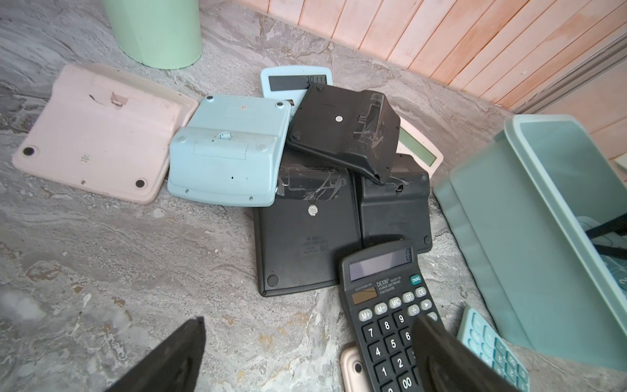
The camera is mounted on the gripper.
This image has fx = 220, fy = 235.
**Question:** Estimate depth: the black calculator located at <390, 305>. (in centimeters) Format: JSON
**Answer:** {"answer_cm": 24.8}

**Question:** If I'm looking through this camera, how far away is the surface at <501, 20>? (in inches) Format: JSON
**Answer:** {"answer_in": 18.1}

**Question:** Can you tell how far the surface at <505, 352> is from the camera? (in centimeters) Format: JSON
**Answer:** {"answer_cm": 29.5}

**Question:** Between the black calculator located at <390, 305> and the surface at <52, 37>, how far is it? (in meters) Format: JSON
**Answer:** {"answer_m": 0.489}

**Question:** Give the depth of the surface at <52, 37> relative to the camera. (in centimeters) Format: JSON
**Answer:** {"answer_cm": 25.8}

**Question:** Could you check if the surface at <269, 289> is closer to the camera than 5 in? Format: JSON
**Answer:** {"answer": false}

